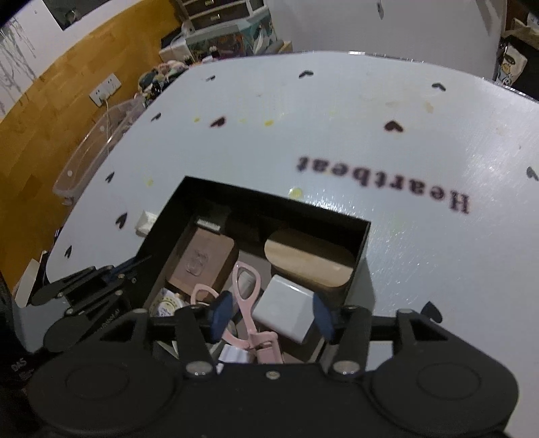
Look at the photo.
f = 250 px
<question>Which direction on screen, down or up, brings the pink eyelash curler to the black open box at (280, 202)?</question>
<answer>up</answer>
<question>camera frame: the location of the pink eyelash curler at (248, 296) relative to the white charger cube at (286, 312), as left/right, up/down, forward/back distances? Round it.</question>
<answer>3 cm to the left, then 1 cm up, then 2 cm forward</answer>
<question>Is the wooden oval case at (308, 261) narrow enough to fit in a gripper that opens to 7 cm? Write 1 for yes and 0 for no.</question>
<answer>1</answer>
